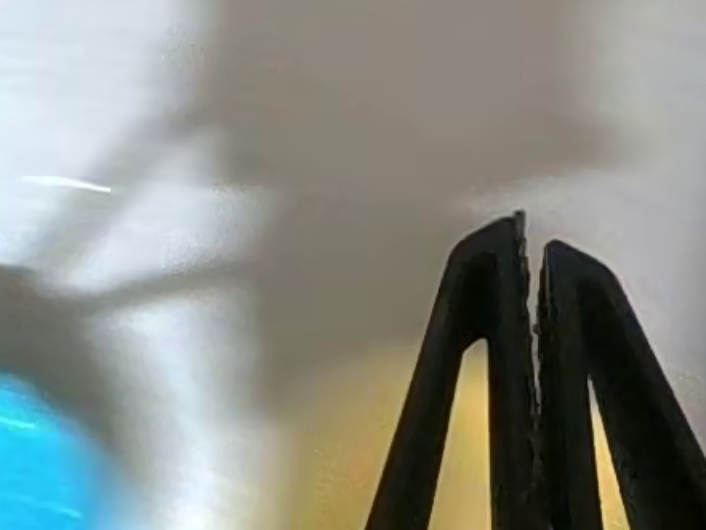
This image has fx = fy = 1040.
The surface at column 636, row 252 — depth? 34.3 centimeters
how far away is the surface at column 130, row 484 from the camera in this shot 31.5 centimeters
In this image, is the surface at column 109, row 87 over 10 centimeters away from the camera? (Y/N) Y
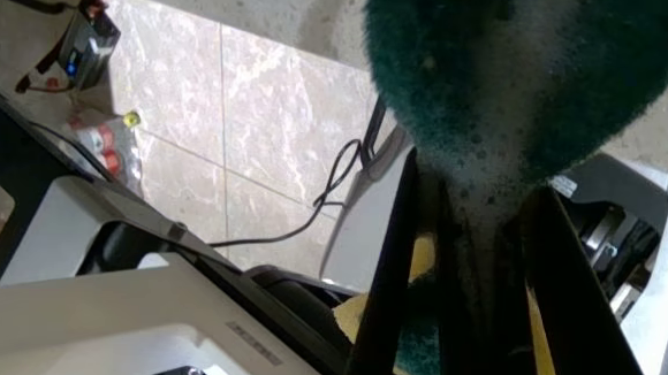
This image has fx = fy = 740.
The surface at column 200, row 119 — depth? 169.6 centimeters
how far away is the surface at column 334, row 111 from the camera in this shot 143.8 centimeters
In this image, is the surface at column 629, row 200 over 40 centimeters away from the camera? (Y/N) Y
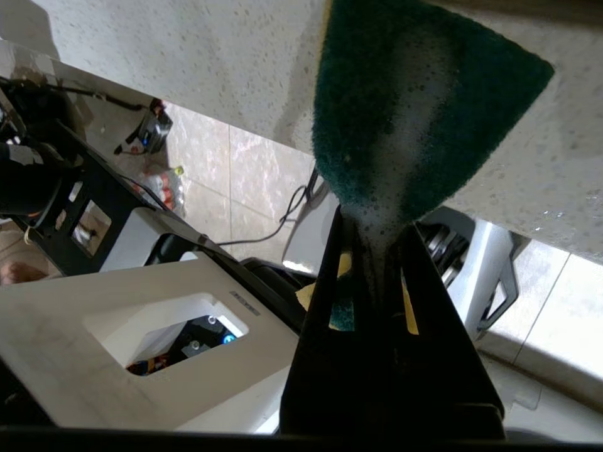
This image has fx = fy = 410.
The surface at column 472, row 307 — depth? 94.5 centimeters
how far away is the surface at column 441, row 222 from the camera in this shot 93.0 centimeters
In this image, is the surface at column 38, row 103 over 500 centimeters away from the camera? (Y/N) N
